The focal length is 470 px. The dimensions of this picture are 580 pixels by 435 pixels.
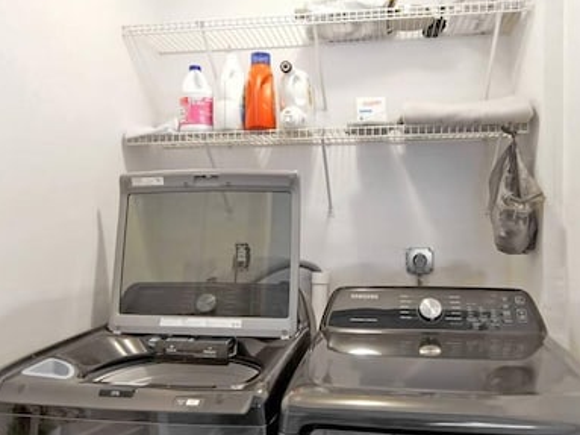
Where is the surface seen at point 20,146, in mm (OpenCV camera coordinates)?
(-755, -200, 1421)

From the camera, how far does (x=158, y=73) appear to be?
2.18 meters

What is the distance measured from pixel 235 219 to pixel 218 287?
0.23 metres

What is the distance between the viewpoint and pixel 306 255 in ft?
6.67

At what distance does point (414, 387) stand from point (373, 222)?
1.06 m

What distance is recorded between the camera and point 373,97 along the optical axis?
189cm

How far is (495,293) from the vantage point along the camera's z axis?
4.79 feet

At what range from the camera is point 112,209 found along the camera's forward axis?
1869 millimetres

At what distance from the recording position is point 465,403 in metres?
0.90

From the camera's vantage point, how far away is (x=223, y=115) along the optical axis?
6.12ft

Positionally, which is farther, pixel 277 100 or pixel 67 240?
pixel 277 100

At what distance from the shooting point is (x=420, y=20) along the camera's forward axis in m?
1.76

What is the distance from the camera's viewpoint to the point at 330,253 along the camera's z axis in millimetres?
2013

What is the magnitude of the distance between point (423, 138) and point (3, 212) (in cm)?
139

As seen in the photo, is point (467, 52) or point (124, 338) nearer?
point (124, 338)

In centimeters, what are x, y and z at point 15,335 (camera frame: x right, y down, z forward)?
(-76, 33, 139)

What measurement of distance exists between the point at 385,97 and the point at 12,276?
1.47 m

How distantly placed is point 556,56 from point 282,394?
4.42 ft

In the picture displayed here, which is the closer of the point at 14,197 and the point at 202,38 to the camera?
the point at 14,197

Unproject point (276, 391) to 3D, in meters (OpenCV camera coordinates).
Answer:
(-0.03, 0.40, 1.09)

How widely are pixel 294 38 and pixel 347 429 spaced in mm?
1607
